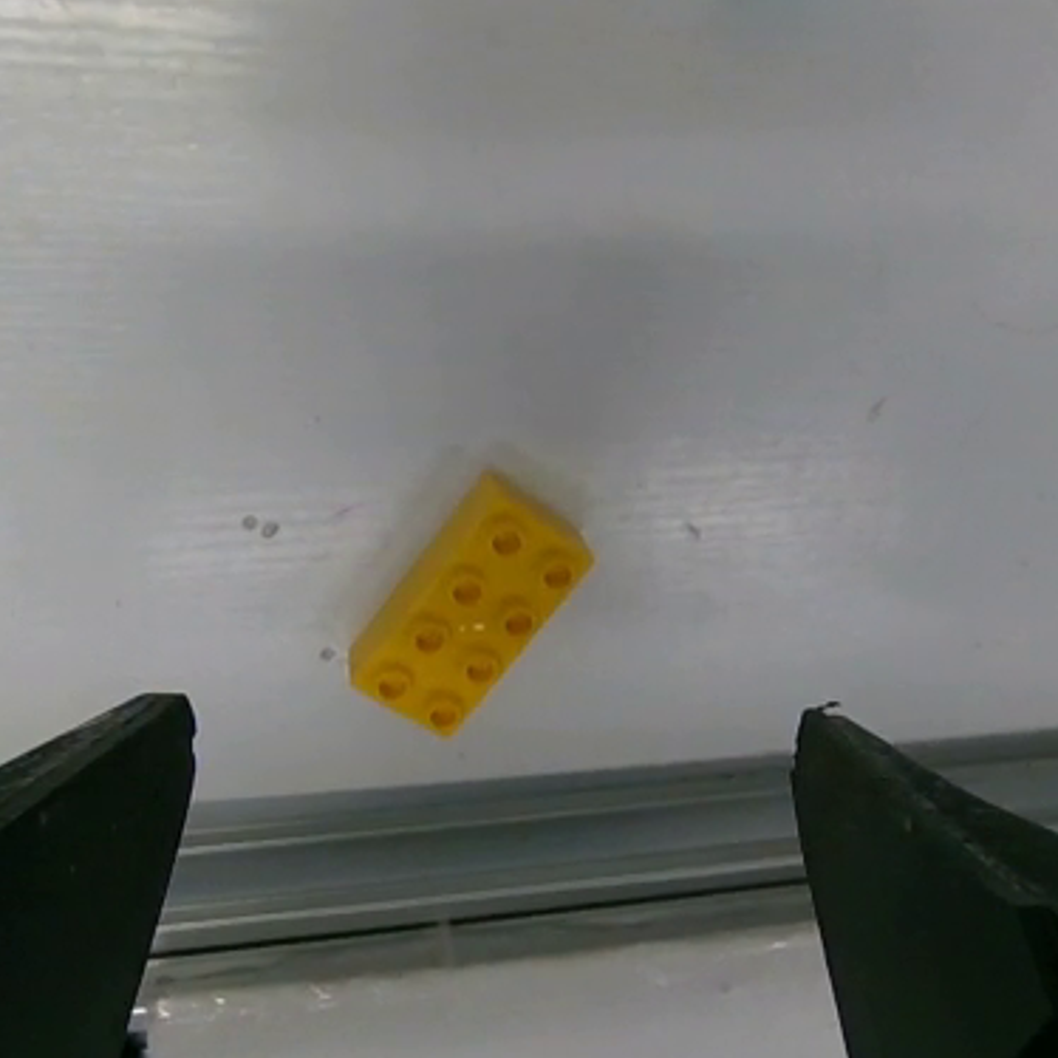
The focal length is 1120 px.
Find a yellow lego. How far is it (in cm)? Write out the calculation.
Pixel: (504, 564)
Edge pixels: (392, 707), (544, 511)
Size in the image = sqrt((544 - 392)**2 + (707 - 511)**2) = 248 px
Real size ~ 6.4 cm
Distance from the camera = focal length * real size / size in the image = 1120 * 6.4 / 248 = 28.9 cm
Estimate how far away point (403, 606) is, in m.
0.284
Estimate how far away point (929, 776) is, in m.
0.116
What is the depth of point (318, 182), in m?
0.248
